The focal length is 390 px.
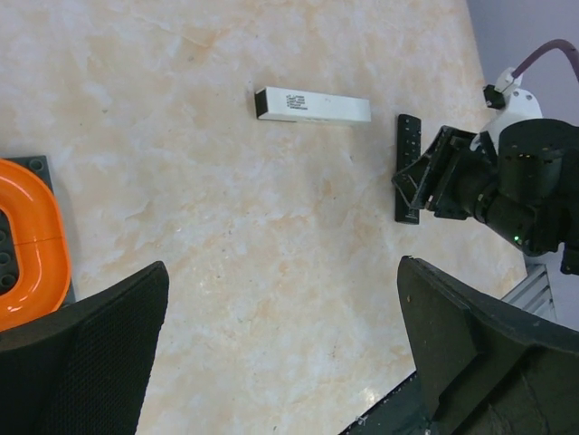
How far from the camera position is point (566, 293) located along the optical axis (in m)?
0.762

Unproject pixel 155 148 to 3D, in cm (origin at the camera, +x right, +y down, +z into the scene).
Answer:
(-12.2, -6.3, 35.4)

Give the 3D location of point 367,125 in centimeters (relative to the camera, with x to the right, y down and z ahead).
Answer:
(10.3, -12.1, 51.6)

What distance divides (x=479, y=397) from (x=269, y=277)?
331 mm

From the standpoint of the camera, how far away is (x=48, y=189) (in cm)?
28.0

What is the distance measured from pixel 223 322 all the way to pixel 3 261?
0.188m

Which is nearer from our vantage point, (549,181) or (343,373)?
(549,181)

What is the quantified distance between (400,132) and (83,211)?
1.344 ft

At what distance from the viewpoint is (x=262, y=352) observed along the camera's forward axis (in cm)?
40.2

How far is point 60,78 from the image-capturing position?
0.313m

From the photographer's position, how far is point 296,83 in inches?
17.81

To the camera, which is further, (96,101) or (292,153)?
(292,153)

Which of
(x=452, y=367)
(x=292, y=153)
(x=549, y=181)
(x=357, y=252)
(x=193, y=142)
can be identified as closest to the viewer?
(x=452, y=367)

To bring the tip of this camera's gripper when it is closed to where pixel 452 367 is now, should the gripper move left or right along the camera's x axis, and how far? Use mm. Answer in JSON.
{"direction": "right", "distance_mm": 44}

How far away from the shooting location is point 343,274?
472 millimetres

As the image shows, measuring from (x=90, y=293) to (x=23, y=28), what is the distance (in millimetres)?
214

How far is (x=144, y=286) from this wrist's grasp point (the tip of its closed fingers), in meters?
0.054

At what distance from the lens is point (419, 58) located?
592 mm

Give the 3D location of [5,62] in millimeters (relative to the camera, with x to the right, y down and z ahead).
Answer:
(-216, -117, 293)

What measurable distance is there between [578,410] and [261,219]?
0.361 meters

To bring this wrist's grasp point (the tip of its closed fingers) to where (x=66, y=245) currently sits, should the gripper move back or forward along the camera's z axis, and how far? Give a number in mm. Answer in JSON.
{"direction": "forward", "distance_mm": 135}

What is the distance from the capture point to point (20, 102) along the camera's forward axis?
0.975ft

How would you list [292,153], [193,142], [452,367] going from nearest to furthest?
[452,367], [193,142], [292,153]

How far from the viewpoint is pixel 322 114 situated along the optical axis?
0.440 metres

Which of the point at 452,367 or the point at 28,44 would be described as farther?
the point at 28,44

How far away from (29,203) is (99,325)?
23.3cm

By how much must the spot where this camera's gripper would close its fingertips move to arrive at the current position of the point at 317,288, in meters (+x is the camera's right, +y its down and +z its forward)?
(0.033, 0.062, 0.299)
